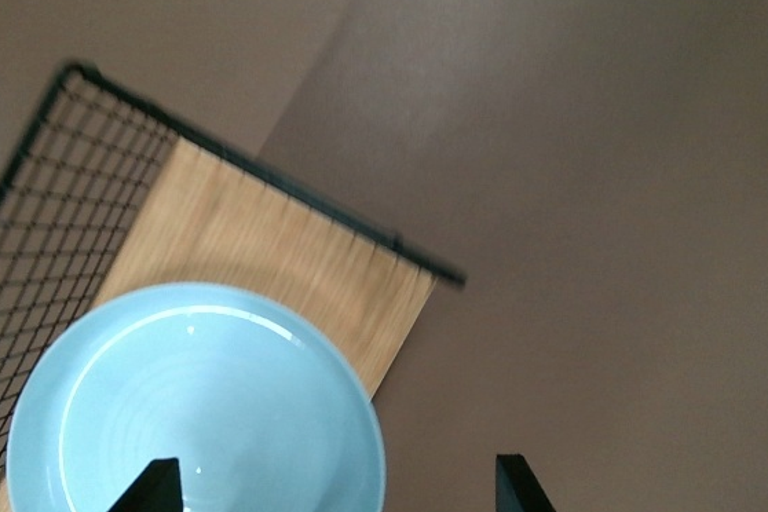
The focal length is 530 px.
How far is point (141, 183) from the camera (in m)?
0.422
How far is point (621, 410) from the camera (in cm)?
43.5
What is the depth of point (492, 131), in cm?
42.4
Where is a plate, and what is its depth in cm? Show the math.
Location: (207, 375)
Endpoints: (8, 441), (380, 441)
Span in pixels = 380 - 8 = 372 px
Actual span ~ 17.9 cm
Distance = focal length * actual span / span in pixels = 530 * 17.9 / 372 = 25.5 cm
